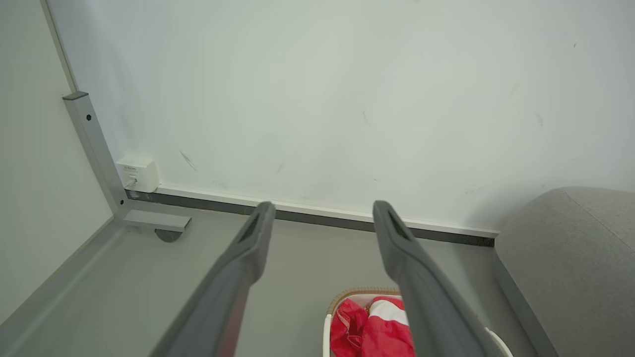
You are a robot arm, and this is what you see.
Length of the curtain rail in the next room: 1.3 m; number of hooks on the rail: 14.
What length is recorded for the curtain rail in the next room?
The recorded length of the curtain rail is 1.3 m.
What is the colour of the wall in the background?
The wall in the background is white.
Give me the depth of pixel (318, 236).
Approx. 75.6 centimetres
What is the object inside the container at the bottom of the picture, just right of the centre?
It is a crumpled piece of red and white fabric.
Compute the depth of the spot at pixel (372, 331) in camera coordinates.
Approx. 39.8 centimetres
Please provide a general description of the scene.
Two grey gripper fingers extend into view above a grey floor, with a scuffed white wall behind them. A container holding red and white fabric sits at the bottom of the picture, and a rounded grey upholstered piece is on the right. On the left stand a white panel with a metal support and a small white box fixed low on the wall.
